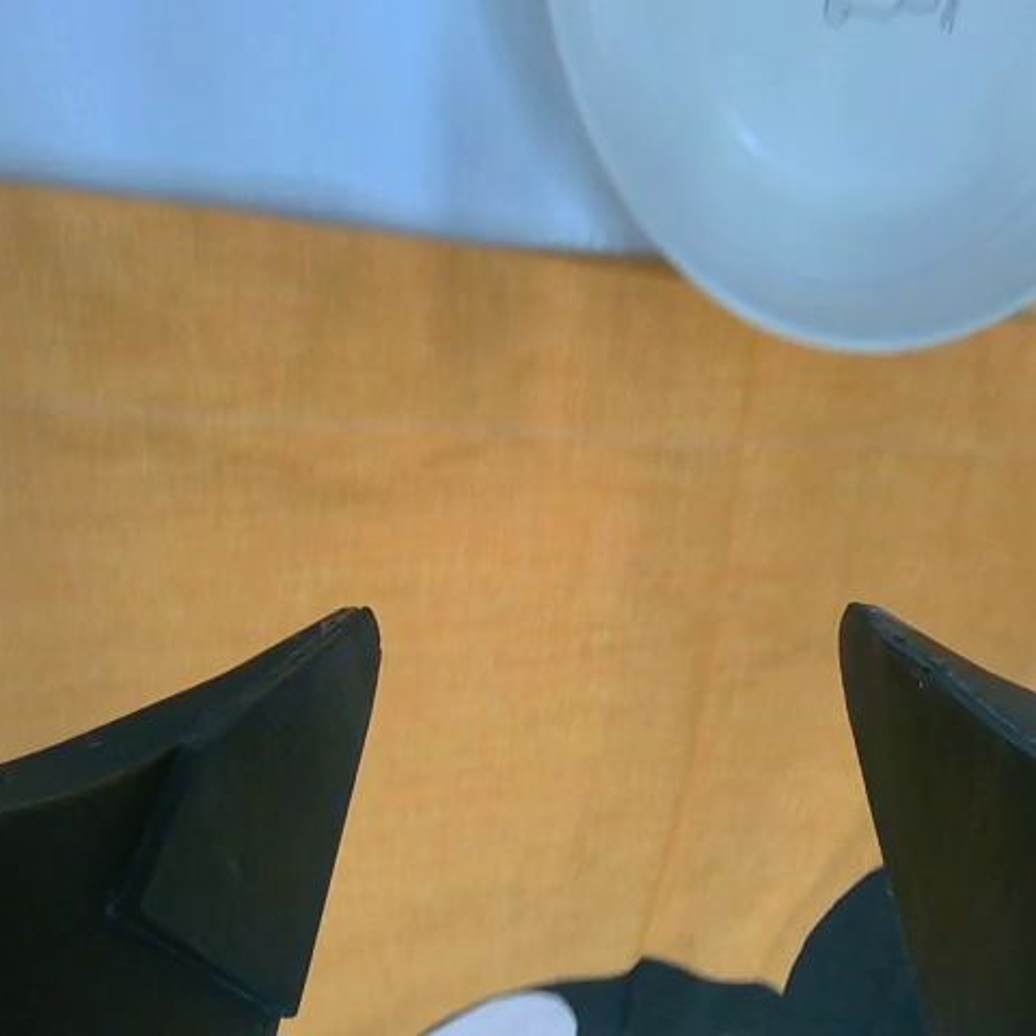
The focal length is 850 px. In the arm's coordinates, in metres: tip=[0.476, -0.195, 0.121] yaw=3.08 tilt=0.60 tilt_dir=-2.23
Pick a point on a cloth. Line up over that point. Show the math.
Cloth: at (193, 430)
Spot straight below the gripper: (486, 469)
Gap right in the image ≈ -0.071 m
Gap up in the image ≈ 0.019 m
Image right, in the arm's axes = (cos(yaw), sin(yaw)) = (cos(3.08), sin(3.08)) = (-0.998, 0.062)
Image up, in the arm's axes = (-sin(yaw), cos(yaw)) = (-0.062, -0.998)
Move = gap right * image right + gap up * image up = -0.071 * (-0.998, 0.062) + 0.019 * (-0.062, -0.998) = (0.070, -0.023) m
Goal = tip + move = (0.476, -0.195) + (0.070, -0.023) = (0.546, -0.218) m
Length of the move = sqrt(0.070^2 + (-0.023)^2) = 0.074 m
Lined up already (within 0.02 m)? 0.074 >= 0.02, so no
